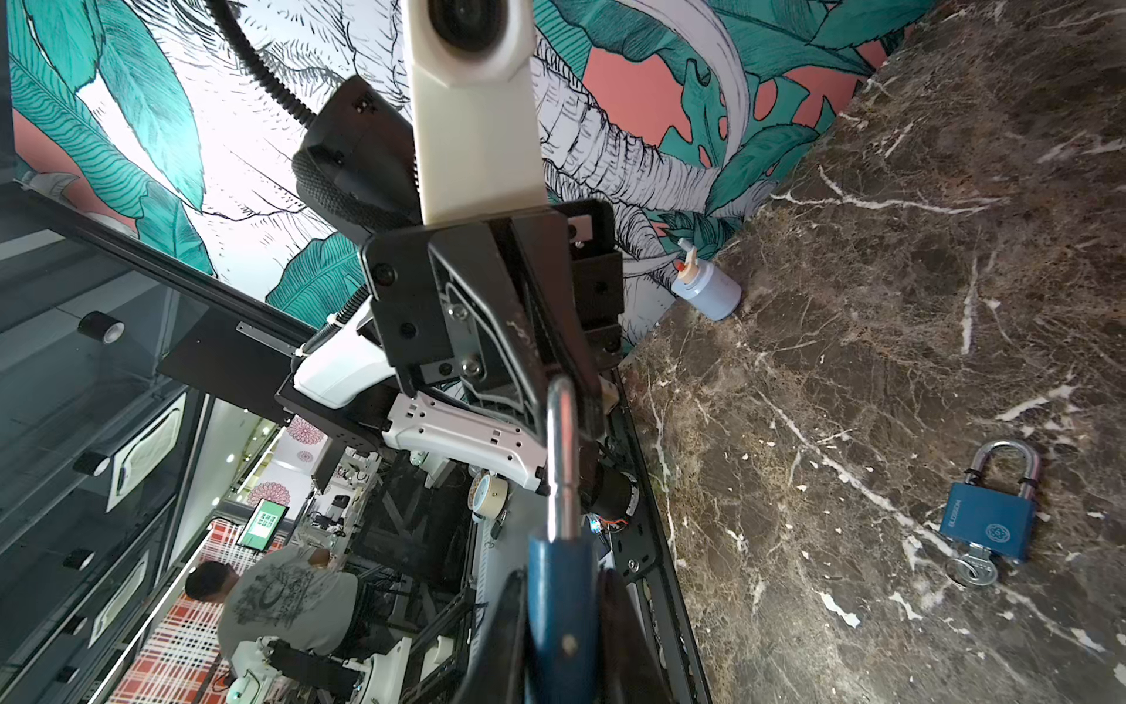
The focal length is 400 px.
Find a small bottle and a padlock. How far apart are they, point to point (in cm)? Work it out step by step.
Small bottle: at (705, 287), depth ≈ 52.2 cm
Padlock: at (987, 517), depth ≈ 24.8 cm
Difference across the image ≈ 19.9 cm
Depth difference = 52.2 − 24.8 = 27.4 cm
Total distance = √(difference across the image² + depth difference²) = √(19.9² + 27.4²) = 33.9 cm
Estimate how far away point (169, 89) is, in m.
0.533
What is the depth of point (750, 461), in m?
0.423
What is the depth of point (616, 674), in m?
0.061
